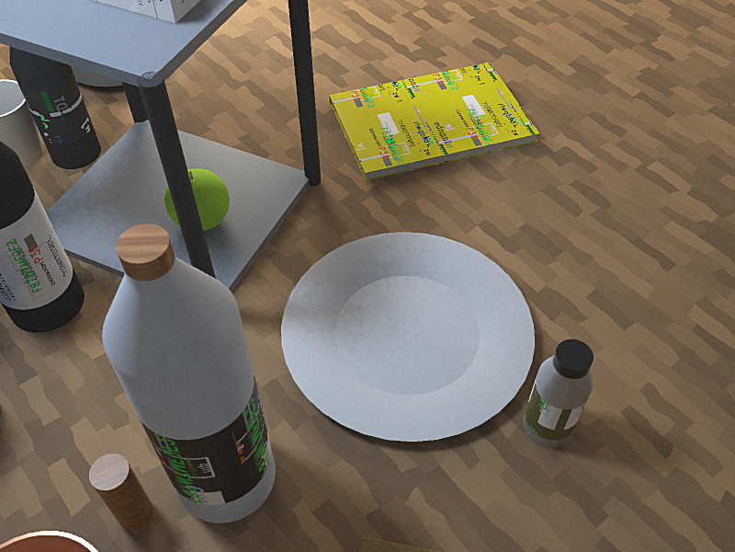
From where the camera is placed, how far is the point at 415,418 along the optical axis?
69.0cm

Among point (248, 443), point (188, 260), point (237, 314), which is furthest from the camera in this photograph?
point (188, 260)

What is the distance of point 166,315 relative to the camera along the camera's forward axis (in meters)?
0.444

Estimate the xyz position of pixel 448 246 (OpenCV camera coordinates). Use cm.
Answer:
(8.8, -3.2, 81.8)

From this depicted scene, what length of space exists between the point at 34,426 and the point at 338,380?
11.25 inches

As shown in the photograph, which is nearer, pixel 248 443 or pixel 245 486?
pixel 248 443

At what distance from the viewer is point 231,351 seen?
18.92 inches

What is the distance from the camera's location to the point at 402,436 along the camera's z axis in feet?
2.216

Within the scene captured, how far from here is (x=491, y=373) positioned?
72.1 cm

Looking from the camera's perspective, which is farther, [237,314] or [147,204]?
[147,204]

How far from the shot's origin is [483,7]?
44.64 inches

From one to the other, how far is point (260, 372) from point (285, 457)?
0.311 ft

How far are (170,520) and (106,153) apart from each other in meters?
0.477

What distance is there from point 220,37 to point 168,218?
14.55 inches

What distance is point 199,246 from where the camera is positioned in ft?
2.242

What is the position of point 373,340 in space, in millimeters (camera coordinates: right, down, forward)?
(6, 65, 752)

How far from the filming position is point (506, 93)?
98.4 centimetres
